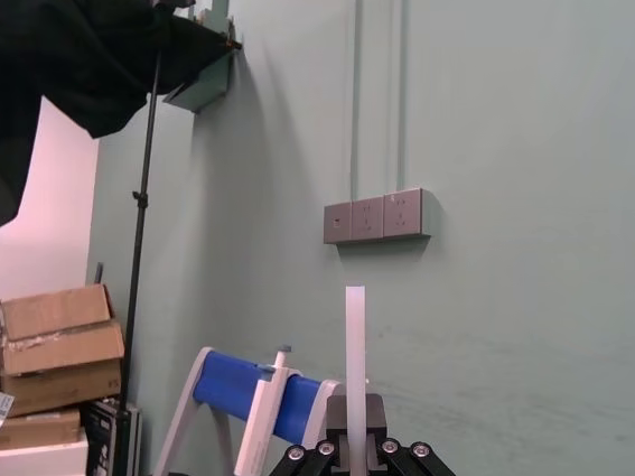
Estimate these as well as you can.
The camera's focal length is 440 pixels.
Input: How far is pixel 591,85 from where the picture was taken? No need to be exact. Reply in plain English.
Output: 2 feet or so.
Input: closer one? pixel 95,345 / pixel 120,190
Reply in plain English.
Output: It's pixel 95,345.
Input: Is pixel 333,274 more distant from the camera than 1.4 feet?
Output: yes
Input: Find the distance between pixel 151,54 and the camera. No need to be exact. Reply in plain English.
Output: Roughly 4 feet.
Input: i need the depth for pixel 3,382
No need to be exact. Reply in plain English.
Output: Depth: 5 feet.
